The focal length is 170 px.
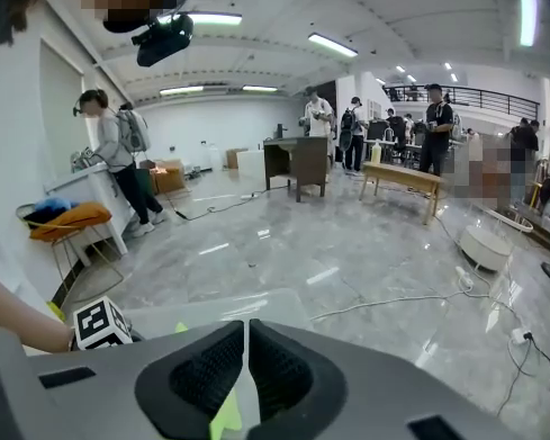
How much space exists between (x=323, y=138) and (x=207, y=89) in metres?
5.053

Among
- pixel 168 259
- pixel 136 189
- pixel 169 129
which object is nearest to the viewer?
pixel 168 259

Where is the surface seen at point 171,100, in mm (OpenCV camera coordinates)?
(-3316, -4182, 4566)

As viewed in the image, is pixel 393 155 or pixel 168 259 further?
pixel 393 155

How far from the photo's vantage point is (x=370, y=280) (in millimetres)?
936

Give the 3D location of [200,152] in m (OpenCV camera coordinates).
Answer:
(-2.590, -2.489, 5.604)

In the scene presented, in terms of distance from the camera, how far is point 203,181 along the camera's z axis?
4282 millimetres

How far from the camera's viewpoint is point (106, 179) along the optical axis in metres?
1.119

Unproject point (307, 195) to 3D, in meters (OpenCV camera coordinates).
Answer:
(0.480, -0.363, 2.523)

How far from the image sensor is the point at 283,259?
115.4cm

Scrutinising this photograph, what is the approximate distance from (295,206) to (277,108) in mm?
5946

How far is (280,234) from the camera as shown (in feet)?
4.844

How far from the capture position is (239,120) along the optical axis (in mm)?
5826

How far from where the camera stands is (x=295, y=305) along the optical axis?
473 millimetres

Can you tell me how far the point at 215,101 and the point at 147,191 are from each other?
5.249 m

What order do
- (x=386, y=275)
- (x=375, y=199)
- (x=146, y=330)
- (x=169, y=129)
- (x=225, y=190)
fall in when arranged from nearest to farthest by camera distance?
1. (x=146, y=330)
2. (x=386, y=275)
3. (x=375, y=199)
4. (x=225, y=190)
5. (x=169, y=129)

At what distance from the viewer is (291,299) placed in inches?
19.40

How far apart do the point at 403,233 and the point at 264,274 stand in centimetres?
133.7

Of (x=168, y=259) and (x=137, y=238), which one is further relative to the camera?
(x=137, y=238)

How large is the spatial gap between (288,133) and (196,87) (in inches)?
152.10

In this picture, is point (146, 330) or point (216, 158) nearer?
point (146, 330)

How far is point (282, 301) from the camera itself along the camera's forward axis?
19.27 inches

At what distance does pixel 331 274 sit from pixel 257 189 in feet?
7.273
